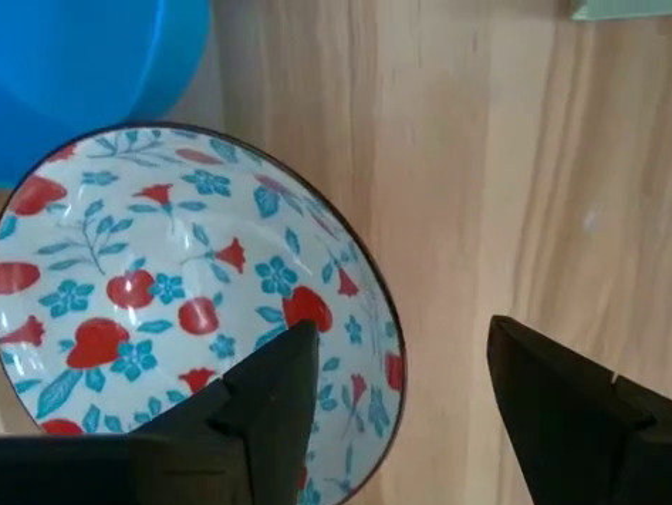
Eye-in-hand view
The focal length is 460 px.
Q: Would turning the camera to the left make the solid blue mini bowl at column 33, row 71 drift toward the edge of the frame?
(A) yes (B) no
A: B
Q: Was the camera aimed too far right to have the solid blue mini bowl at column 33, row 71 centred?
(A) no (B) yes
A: B
